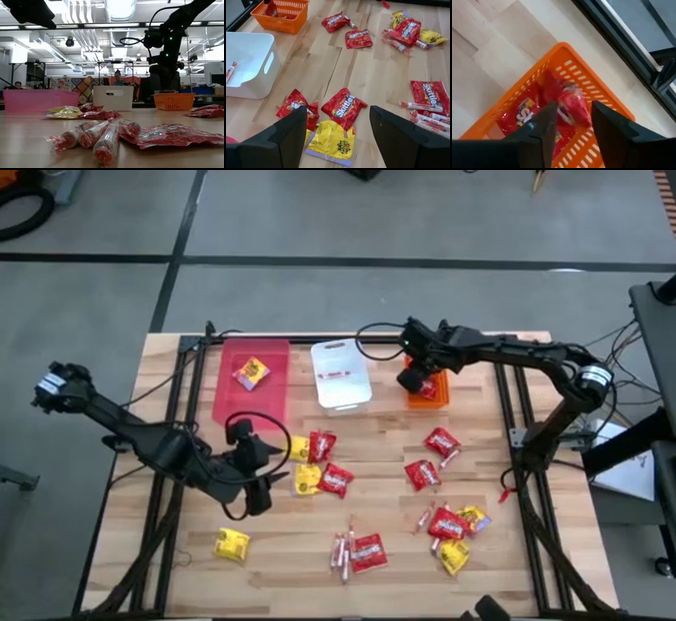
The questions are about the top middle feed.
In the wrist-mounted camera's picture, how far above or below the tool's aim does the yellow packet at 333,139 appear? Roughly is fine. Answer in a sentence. I'd say 13 centimeters down.
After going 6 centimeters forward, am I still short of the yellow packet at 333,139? yes
